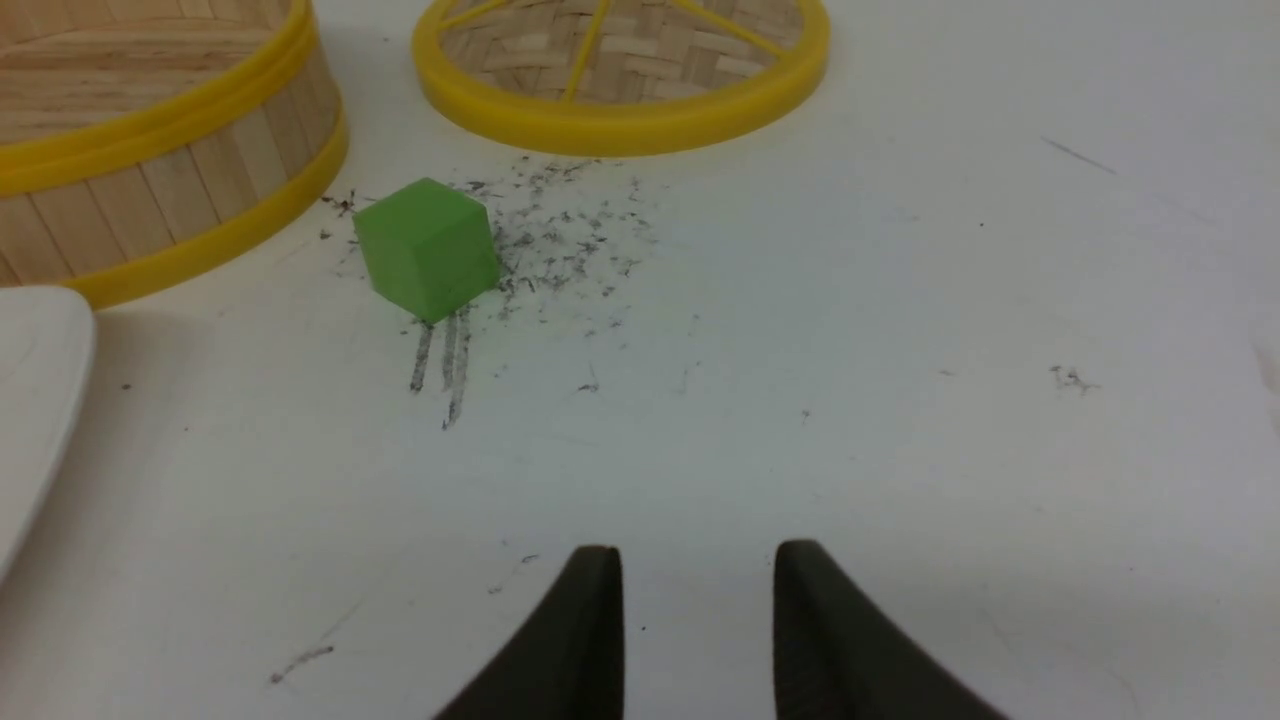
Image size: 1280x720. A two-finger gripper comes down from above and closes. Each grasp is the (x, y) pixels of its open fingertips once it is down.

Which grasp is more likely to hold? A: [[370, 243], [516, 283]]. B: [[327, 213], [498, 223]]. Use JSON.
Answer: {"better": "A", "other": "slips"}

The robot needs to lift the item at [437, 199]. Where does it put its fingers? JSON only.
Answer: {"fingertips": [[338, 271], [523, 285]]}

